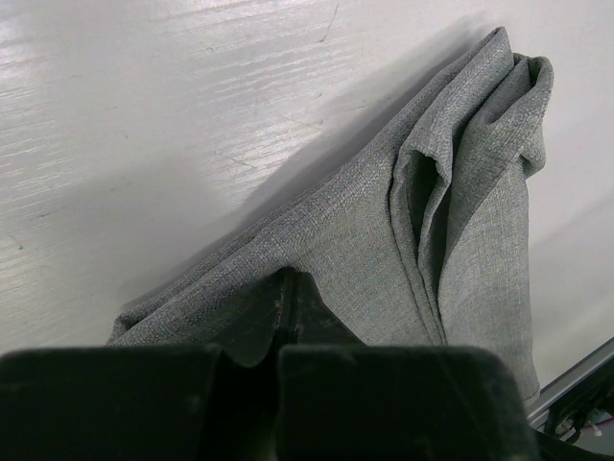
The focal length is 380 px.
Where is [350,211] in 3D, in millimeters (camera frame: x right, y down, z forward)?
(16, -9, 144)

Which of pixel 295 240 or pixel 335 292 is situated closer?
pixel 295 240

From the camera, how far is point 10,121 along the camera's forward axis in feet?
0.302

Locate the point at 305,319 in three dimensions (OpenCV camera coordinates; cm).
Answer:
(-0.1, 2.0, 9.2)

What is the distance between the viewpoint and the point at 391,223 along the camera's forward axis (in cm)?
15.7

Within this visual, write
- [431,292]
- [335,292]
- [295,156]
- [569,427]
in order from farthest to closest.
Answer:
[569,427], [431,292], [335,292], [295,156]

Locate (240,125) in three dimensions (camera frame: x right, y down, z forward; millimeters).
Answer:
(-22, -35, 119)

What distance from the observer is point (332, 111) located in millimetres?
131

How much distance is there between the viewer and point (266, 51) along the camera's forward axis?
0.113 m

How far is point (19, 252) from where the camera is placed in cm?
10.5

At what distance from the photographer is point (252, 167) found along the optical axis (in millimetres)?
127

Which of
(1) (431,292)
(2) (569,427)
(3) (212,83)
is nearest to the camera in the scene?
(3) (212,83)

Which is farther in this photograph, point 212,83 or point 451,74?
point 451,74

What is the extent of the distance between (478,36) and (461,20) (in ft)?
0.039

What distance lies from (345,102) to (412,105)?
0.028m

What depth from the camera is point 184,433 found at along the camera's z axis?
0.032m

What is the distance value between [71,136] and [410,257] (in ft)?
0.443

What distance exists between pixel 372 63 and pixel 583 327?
0.344m

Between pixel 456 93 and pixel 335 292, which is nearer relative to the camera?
pixel 456 93

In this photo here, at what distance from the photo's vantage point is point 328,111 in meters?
0.130

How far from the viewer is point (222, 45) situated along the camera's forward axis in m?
0.106

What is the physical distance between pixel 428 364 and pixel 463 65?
142mm

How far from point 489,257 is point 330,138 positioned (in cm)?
10.9
